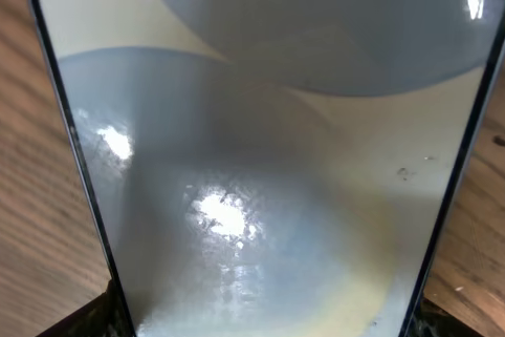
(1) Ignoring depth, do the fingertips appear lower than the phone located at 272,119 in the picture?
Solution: yes
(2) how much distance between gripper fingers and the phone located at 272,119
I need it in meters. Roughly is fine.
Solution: 0.05 meters
